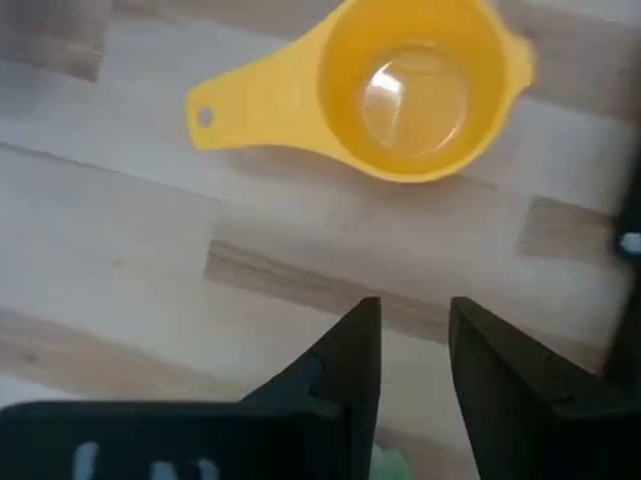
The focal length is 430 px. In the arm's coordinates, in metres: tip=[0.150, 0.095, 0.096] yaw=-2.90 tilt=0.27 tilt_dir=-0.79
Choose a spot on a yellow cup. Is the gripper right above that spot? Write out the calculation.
Yellow cup: at (389, 91)
Going straight down, the gripper lands at: (429, 252)
Gap right in the picture ≈ -0.022 m
Gap up in the picture ≈ 0.082 m
Picture right, in the arm's axes = (cos(yaw), sin(yaw)) = (cos(-2.90), sin(-2.90)) = (-0.971, -0.239)
Picture up, in the arm's axes = (-sin(yaw), cos(yaw)) = (0.239, -0.971)
Move = gap right × picture right + gap up × picture up = -0.022 × (-0.971, -0.239) + 0.082 × (0.239, -0.971) = (0.041, -0.074) m
Goal = tip + move = (0.150, 0.095) + (0.041, -0.074) = (0.191, 0.021) m
Distance to move = √(0.041² + (-0.074)²) = 0.085 m
Lined up (within 0.02 m)? 0.085 ≥ 0.02, so no
